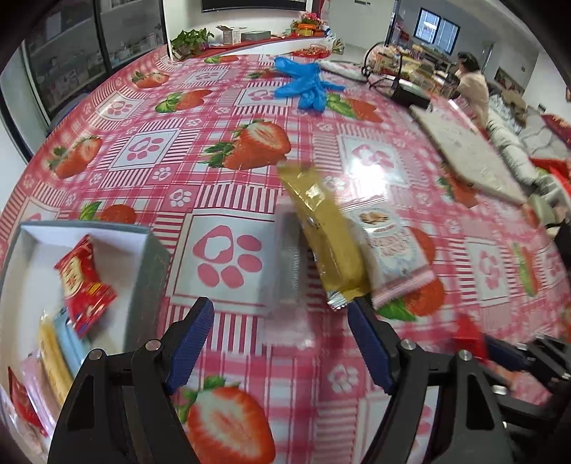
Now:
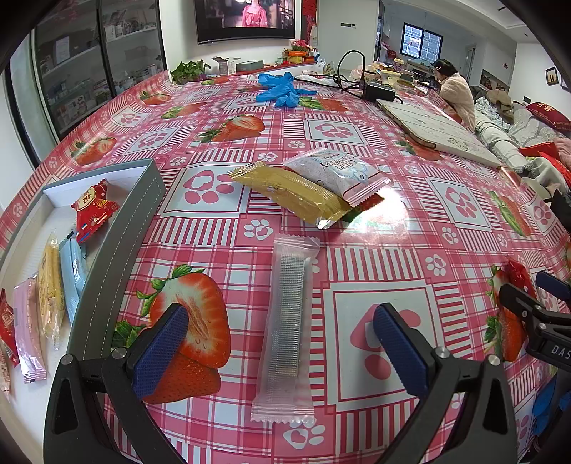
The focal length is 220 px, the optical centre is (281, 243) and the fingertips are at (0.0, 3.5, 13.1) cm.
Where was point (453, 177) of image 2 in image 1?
[486, 232]
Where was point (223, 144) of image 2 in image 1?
[240, 176]
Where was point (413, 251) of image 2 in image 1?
[443, 348]
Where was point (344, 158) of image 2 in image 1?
[396, 234]
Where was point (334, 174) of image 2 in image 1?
[377, 263]
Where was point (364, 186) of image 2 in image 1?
[404, 280]
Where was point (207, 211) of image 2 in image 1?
[231, 302]
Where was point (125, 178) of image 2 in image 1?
[115, 239]
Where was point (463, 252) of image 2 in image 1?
[482, 337]
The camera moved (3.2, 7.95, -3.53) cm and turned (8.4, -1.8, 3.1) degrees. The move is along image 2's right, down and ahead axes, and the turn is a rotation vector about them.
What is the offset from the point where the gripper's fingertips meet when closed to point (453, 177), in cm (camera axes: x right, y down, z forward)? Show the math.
Match in image 1: (486, 232)
Lens distortion: too large to triangulate
Depth by eye ≈ 20.0 cm
Right of the camera ≈ 21.2 cm
Down from the camera ≈ -8.1 cm
Offset = (right, down, depth) − fingertips = (21.2, -8.1, 20.0) − (0.0, 3.5, 13.1) = (21.2, -11.6, 6.9) cm
Between the fingers? no
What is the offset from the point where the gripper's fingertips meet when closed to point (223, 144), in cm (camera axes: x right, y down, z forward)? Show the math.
Match in image 1: (240, 176)
Lens distortion: too large to triangulate
Depth by eye ≈ 21.7 cm
Right of the camera ≈ -6.3 cm
Down from the camera ≈ -10.8 cm
Offset = (right, down, depth) − fingertips = (-6.3, -10.8, 21.7) − (0.0, 3.5, 13.1) = (-6.3, -14.3, 8.6) cm
Between the fingers? no
